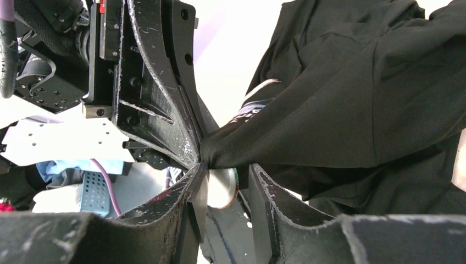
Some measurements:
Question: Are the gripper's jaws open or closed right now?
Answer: Open, at least partly

Question: Compute the lateral displacement of the spot at (221, 188) from the center of the fingertips.
Answer: 0.003m to the left.

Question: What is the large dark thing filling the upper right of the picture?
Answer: Black fabric, possibly a garment

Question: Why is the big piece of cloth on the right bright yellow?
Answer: It isn't yellow; it's black.

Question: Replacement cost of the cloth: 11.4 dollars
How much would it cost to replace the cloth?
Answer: 11.4 dollars

